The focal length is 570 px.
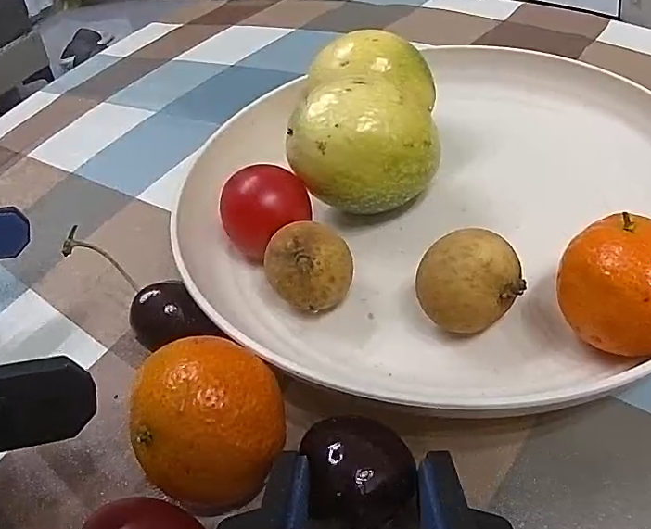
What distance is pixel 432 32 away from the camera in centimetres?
41.9

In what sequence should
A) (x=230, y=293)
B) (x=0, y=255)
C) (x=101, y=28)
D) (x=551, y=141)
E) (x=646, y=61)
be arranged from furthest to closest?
1. (x=101, y=28)
2. (x=646, y=61)
3. (x=551, y=141)
4. (x=230, y=293)
5. (x=0, y=255)

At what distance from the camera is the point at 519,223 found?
0.233m

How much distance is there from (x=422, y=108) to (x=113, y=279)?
16.1 cm

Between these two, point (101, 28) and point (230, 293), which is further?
point (101, 28)

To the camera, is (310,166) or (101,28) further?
(101,28)

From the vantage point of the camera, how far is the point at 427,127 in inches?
8.76

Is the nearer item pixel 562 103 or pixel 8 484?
pixel 8 484

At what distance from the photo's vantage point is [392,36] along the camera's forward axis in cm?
26.3

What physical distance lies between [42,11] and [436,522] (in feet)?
14.668

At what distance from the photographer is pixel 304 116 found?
221mm

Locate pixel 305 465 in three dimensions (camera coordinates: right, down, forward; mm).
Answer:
(-4, 42, 115)

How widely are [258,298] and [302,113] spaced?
2.98 inches

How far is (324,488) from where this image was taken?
0.409 feet

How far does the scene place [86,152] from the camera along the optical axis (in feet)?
1.216

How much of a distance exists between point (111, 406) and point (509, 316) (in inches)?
6.06

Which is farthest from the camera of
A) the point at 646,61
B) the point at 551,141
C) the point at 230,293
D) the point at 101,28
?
the point at 101,28

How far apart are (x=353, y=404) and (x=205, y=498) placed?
63 mm

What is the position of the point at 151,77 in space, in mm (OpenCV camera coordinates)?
(-148, -162, 453)

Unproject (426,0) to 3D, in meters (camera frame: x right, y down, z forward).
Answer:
(0.089, -0.248, 0.484)

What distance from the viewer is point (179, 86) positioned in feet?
1.379

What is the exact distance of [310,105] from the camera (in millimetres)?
222

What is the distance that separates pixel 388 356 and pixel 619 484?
8.9cm
